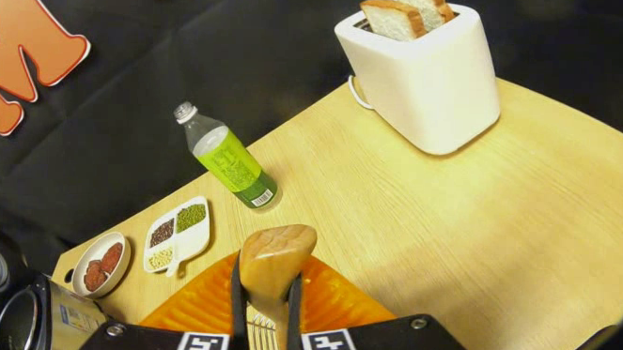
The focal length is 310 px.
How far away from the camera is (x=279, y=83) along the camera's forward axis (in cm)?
61.3

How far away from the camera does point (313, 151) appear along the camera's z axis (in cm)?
52.3

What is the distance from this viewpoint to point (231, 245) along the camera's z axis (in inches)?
17.69

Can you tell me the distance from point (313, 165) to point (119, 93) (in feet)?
1.41

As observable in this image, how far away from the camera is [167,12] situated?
17.44 inches

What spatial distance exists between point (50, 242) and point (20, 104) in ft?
2.45

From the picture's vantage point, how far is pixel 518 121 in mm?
314

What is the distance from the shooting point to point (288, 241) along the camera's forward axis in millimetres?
120

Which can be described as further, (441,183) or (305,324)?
(441,183)

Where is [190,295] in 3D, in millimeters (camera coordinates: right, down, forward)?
(-44, 56, 103)

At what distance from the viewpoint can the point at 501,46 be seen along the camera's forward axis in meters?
0.57

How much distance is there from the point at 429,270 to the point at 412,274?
0.02 m

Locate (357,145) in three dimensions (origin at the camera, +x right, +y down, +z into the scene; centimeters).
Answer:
(7.3, -5.0, 47.2)

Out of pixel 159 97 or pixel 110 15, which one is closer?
pixel 110 15

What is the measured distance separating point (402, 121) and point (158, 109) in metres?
0.49

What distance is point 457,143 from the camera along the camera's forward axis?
0.33m

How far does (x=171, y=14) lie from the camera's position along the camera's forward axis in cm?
44.8

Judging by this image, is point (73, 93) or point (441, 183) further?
point (73, 93)

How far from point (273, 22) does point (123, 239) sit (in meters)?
0.61

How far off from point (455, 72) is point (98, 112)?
65.0cm

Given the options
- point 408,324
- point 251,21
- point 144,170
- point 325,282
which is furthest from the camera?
point 144,170

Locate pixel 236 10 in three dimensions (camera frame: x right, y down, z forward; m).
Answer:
(-0.137, -0.356, 0.485)

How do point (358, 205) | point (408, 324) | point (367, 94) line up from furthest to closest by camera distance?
point (367, 94) → point (358, 205) → point (408, 324)
